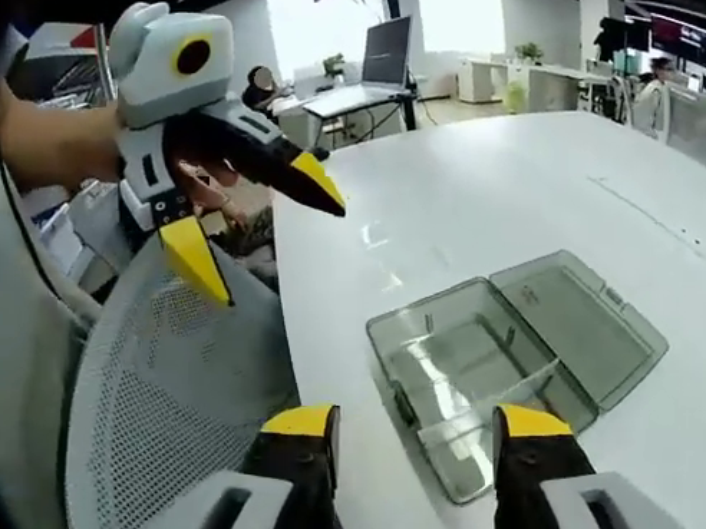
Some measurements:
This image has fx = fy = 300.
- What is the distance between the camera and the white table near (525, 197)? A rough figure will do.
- 42 cm
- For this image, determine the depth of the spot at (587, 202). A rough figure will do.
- 38 cm
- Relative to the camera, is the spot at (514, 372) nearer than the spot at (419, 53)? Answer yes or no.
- yes
